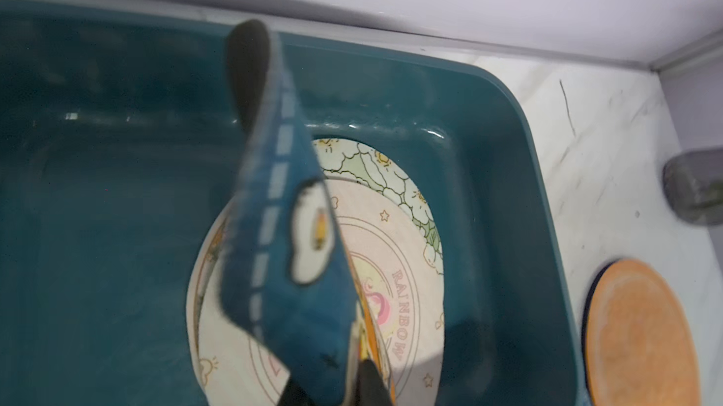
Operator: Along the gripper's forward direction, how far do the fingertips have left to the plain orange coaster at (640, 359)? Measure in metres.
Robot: ~0.182 m
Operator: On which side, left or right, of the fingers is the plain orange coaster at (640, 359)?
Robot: Right
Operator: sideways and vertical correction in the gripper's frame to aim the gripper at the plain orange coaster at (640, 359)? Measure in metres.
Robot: Right by 0.328 m and down by 0.230 m
